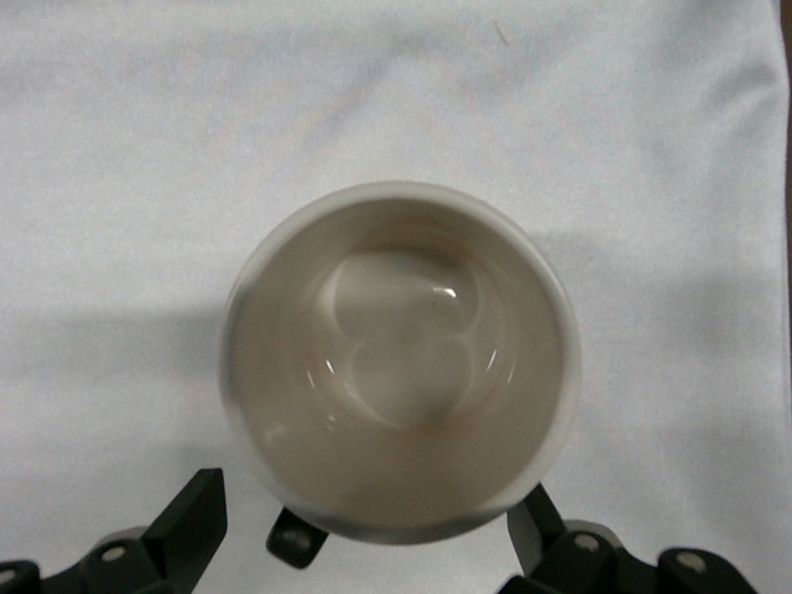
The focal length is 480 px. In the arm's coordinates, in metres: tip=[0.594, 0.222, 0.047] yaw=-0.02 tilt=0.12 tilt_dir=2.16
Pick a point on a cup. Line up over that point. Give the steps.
Cup: at (400, 368)
Spot straight below the gripper: (367, 473)
Gap right in the picture ≈ 0.009 m
Gap up in the picture ≈ 0.031 m
Picture right, in the arm's axes = (cos(yaw), sin(yaw)) = (cos(-0.02), sin(-0.02)) = (1.000, -0.020)
Picture up, in the arm's axes = (-sin(yaw), cos(yaw)) = (0.020, 1.000)
Move = gap right × picture right + gap up × picture up = 0.009 × (1.000, -0.020) + 0.031 × (0.020, 1.000) = (0.010, 0.031) m
Target = tip + move = (0.594, 0.222) + (0.010, 0.031) = (0.604, 0.253) m
Length of the move = √(0.010² + 0.031²) = 0.033 m
Lined up already (within 0.02 m)? 0.033 ≥ 0.02, so no
